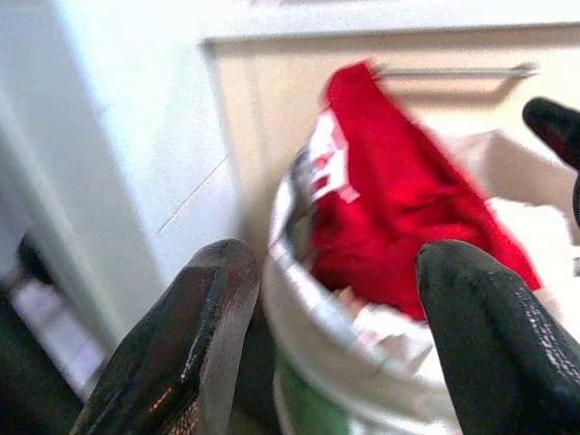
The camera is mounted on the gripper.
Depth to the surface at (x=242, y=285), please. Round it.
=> 0.09 metres.
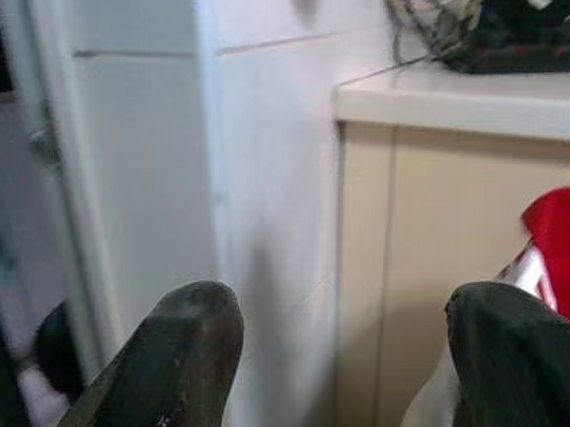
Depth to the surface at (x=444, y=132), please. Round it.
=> 0.54 metres.
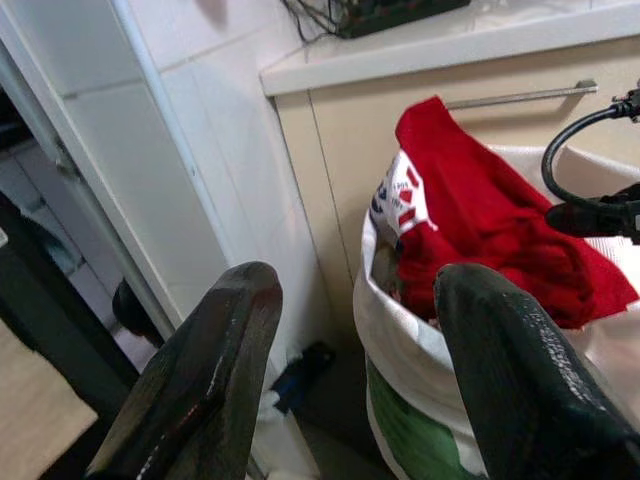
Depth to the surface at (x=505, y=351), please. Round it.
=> 0.07 metres.
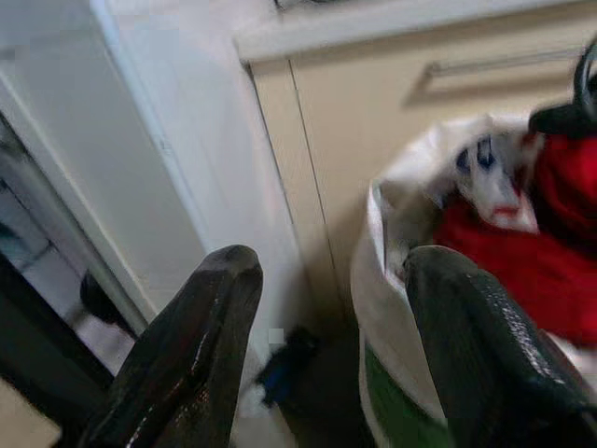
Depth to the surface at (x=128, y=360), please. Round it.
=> 0.06 metres.
